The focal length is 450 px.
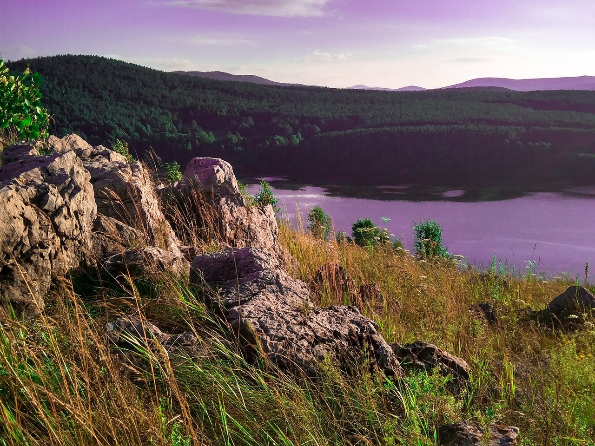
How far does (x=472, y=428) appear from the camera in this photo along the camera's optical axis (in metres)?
2.21

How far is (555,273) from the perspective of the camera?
10.7 metres

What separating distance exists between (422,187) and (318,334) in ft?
188

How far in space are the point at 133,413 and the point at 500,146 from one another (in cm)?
6811

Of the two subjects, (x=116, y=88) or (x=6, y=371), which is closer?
(x=6, y=371)

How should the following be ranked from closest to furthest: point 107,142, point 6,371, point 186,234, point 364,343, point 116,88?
point 6,371, point 364,343, point 186,234, point 107,142, point 116,88

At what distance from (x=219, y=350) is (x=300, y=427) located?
2.25ft

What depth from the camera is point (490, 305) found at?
16.9 ft

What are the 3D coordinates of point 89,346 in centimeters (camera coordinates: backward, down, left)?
(-215, 59, 98)

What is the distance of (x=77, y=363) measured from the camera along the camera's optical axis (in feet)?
7.66

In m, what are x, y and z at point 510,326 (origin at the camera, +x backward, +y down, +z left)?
(-4.73, 1.08, -2.23)

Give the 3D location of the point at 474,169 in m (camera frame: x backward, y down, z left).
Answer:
(-63.62, -7.54, -24.89)

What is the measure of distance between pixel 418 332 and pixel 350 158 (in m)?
60.7

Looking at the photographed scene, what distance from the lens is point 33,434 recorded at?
81.6 inches

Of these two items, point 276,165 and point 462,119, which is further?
point 462,119

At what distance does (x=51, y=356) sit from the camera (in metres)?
2.40

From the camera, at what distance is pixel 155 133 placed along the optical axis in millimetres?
35688

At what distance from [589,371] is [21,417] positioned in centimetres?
298

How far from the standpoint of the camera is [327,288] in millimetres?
4387

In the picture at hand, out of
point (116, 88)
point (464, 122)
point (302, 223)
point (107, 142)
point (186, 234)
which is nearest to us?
point (186, 234)

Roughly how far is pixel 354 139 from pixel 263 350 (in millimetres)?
63234

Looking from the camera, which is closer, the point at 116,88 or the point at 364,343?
the point at 364,343

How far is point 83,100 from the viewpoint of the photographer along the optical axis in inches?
1633
